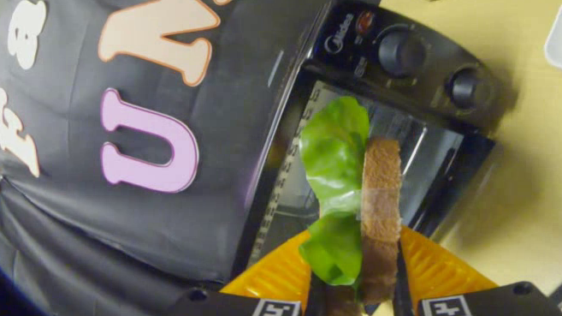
The distance separating the spot at pixel (351,10) and the toaster oven at (405,80) is roughly 6.2 centimetres.
The range from the camera to the sandwich at (377,209) is 10.4 centimetres.
Between the spot at pixel (523,36) and the spot at pixel (464,268), the one lying at greater depth is the spot at pixel (523,36).
For the toaster oven at (405,80) versus the spot at pixel (464,185), the deeper object is the spot at pixel (464,185).
The distance from the camera to the spot at pixel (230,69) is 61.3 centimetres.
The spot at pixel (246,33) sits 57.5 centimetres from the camera.
